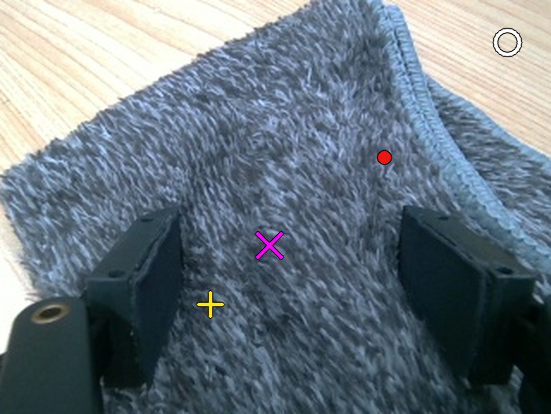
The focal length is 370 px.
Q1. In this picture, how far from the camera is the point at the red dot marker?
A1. 11.2 cm

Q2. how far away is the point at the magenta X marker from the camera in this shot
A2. 9.5 cm

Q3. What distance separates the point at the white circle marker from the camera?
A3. 16.6 cm

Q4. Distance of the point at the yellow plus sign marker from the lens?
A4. 8.8 cm

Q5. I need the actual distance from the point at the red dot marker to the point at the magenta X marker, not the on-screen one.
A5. 4.5 cm

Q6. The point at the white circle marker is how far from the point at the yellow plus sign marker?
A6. 16.8 cm

